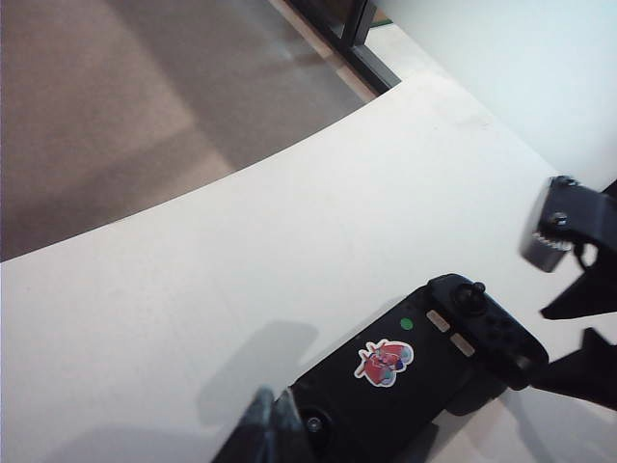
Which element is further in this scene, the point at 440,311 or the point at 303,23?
the point at 303,23

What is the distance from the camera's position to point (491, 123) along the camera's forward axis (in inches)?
22.60

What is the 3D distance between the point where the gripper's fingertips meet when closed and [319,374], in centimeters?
23.3

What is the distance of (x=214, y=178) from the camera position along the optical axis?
4.657 ft

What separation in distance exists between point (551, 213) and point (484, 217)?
0.758 feet

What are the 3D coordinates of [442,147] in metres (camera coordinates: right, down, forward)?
(0.151, -0.103, 0.529)

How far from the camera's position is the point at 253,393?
327 mm

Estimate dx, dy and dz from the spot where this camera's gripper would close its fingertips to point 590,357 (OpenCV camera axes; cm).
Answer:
(16.6, 3.3, 15.6)

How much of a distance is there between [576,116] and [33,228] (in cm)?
147.8

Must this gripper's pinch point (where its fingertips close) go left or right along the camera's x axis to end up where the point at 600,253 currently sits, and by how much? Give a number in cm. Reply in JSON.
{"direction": "right", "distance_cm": 17.3}

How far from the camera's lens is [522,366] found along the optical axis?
0.332 metres

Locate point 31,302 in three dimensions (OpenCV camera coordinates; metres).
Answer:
(-0.212, 0.052, 0.327)

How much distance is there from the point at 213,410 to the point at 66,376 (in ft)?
0.342

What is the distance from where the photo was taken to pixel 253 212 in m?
0.416

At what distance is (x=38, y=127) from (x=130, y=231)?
1269 mm

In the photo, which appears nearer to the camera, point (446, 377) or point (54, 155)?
point (446, 377)

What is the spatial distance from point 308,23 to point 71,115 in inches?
43.82

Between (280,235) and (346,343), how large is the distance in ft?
0.404

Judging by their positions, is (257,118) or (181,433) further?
(257,118)

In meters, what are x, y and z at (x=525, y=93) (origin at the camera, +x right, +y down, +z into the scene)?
(0.598, -0.399, 1.258)

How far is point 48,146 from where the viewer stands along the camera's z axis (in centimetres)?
134.9

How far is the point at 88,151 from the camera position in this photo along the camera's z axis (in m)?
1.370

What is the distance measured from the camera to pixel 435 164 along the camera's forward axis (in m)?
0.509

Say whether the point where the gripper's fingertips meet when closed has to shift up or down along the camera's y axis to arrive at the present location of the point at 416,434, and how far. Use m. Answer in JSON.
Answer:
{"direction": "down", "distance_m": 0.102}

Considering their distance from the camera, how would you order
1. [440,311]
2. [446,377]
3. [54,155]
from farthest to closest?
1. [54,155]
2. [440,311]
3. [446,377]

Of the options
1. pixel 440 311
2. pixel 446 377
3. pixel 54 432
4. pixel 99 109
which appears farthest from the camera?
pixel 99 109

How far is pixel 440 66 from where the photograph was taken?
4.970 ft
